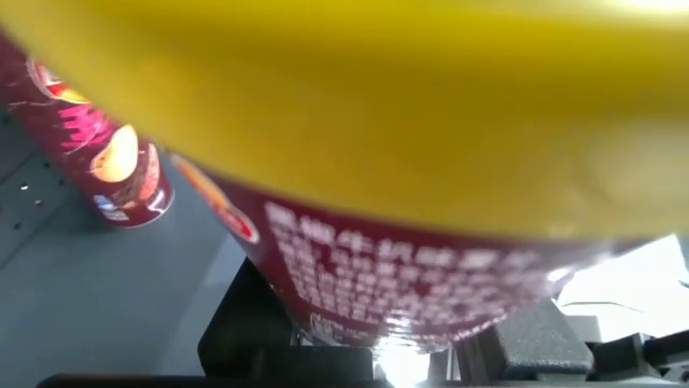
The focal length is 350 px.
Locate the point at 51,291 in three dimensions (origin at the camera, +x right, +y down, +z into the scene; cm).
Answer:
(-23.2, 7.4, 27.8)

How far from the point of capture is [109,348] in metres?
0.259

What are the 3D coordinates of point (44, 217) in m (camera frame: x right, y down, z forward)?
(-0.264, 0.017, 0.309)

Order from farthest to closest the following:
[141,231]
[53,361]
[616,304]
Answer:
[616,304] > [141,231] > [53,361]

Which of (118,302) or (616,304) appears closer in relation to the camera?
(118,302)

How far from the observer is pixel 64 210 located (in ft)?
1.054

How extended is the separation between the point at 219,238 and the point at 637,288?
0.522m

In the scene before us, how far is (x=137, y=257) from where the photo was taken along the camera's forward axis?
307 millimetres

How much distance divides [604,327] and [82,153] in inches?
21.59

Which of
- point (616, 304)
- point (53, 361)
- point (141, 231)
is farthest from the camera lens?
point (616, 304)

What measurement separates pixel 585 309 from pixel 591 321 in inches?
0.71

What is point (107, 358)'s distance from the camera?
0.837 feet

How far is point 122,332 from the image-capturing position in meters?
0.267

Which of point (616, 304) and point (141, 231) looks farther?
point (616, 304)

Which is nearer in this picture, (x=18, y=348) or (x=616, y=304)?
(x=18, y=348)

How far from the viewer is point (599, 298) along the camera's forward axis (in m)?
0.451

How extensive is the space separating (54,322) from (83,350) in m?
0.034

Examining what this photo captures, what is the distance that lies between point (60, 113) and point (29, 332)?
167mm

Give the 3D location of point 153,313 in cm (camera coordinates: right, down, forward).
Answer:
(-15.2, 9.1, 27.9)

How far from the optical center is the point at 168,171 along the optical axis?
370 mm

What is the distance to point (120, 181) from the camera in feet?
0.896

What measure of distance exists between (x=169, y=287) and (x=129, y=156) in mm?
110

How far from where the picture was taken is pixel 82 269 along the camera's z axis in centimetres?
29.2
